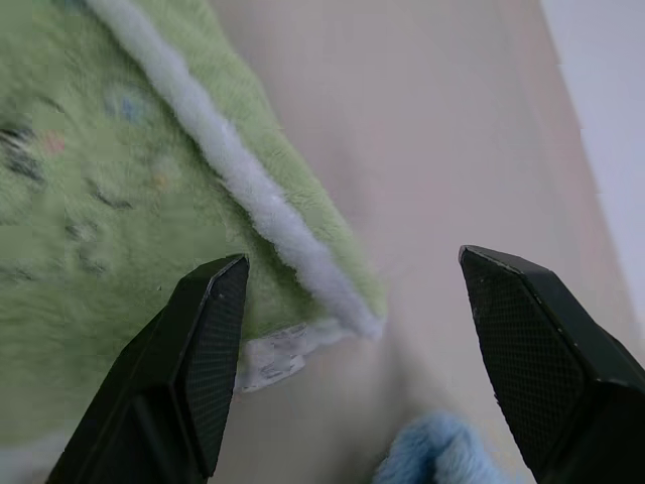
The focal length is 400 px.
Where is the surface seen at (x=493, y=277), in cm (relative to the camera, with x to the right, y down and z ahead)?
(3.7, 0.8, 8.4)

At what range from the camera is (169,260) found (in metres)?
0.102

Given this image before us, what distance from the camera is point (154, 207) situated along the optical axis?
102 mm

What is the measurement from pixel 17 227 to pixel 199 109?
48mm

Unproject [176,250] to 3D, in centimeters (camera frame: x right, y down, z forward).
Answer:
(-3.6, 0.2, 10.3)

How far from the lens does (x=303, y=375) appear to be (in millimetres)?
129

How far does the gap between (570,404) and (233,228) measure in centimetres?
8.3

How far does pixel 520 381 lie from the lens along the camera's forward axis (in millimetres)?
73

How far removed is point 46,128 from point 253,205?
50 mm

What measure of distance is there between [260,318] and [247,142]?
4.8cm

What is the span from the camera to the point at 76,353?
0.281ft

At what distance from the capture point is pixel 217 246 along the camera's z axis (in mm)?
107

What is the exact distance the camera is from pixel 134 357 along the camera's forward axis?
6.3cm

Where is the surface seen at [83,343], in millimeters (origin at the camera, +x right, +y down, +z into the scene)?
(-52, 23, 87)

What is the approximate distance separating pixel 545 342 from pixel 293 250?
6.0 cm

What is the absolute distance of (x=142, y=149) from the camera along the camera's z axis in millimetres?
100

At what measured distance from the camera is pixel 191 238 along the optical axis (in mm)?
105
